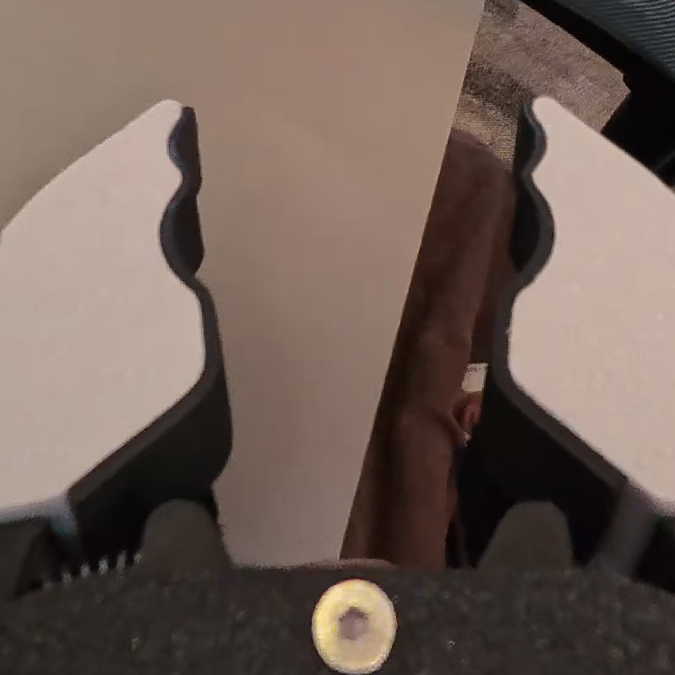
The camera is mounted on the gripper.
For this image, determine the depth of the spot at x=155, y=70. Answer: 22.1 centimeters.
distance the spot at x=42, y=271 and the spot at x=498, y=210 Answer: 32.9 centimeters.
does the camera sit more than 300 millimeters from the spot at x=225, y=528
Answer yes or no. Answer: No.
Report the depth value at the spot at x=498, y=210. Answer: 38.2 centimeters.
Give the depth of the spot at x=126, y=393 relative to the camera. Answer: 7.5 centimeters.
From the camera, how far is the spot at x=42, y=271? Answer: 8.7 centimeters.
